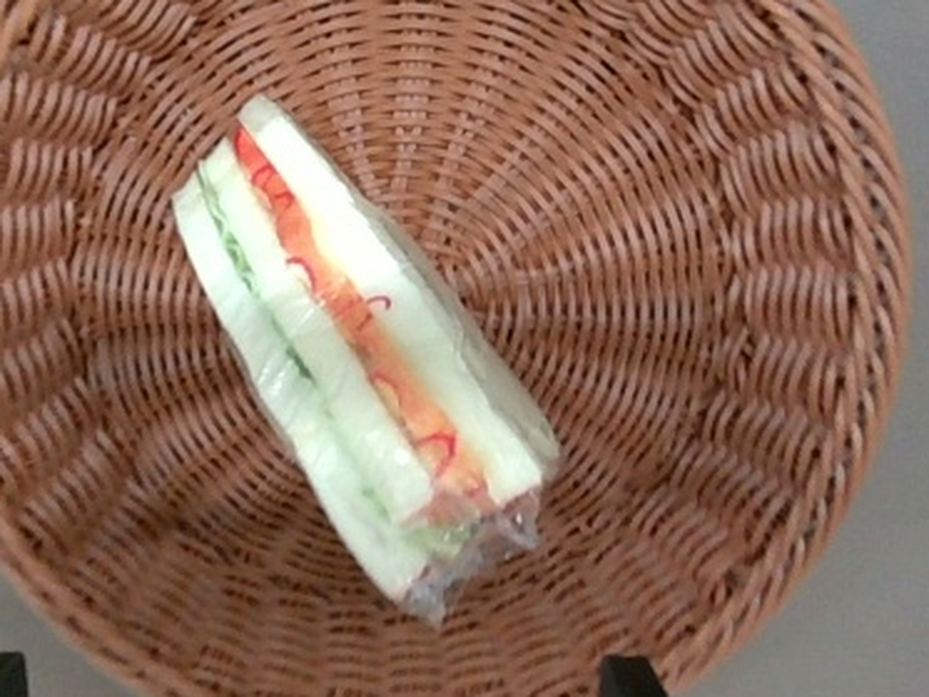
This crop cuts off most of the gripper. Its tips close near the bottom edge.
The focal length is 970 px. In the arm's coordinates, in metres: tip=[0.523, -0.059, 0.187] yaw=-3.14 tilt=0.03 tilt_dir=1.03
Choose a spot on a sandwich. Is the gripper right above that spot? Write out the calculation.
Sandwich: at (357, 357)
Going straight down, the gripper lands at: (344, 526)
Gap right in the picture ~ 0.003 m
Gap up in the picture ~ 0.037 m
Picture right, in the arm's axes = (cos(yaw), sin(yaw)) = (cos(-3.14), sin(-3.14)) = (-1.000, -0.002)
Picture up, in the arm's axes = (-sin(yaw), cos(yaw)) = (0.002, -1.000)
Move = gap right * picture right + gap up * picture up = 0.003 * (-1.000, -0.002) + 0.037 * (0.002, -1.000) = (-0.003, -0.037) m
Goal = tip + move = (0.523, -0.059) + (-0.003, -0.037) = (0.520, -0.096) m
Distance to move = sqrt((-0.003)**2 + (-0.037)**2) = 0.037 m
Lined up (within 0.02 m)? 0.037 >= 0.02, so no
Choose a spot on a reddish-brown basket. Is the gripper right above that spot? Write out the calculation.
Reddish-brown basket: at (686, 222)
Going straight down, the gripper lands at: (344, 526)
Gap right in the picture ~ 0.107 m
Gap up in the picture ~ 0.066 m
Picture right, in the arm's axes = (cos(yaw), sin(yaw)) = (cos(-3.14), sin(-3.14)) = (-1.000, -0.002)
Picture up, in the arm's axes = (-sin(yaw), cos(yaw)) = (0.002, -1.000)
Move = gap right * picture right + gap up * picture up = 0.107 * (-1.000, -0.002) + 0.066 * (0.002, -1.000) = (-0.107, -0.066) m
Goal = tip + move = (0.523, -0.059) + (-0.107, -0.066) = (0.416, -0.125) m
Distance to move = sqrt((-0.107)**2 + (-0.066)**2) = 0.126 m
Lined up (within 0.02 m)? 0.126 >= 0.02, so no
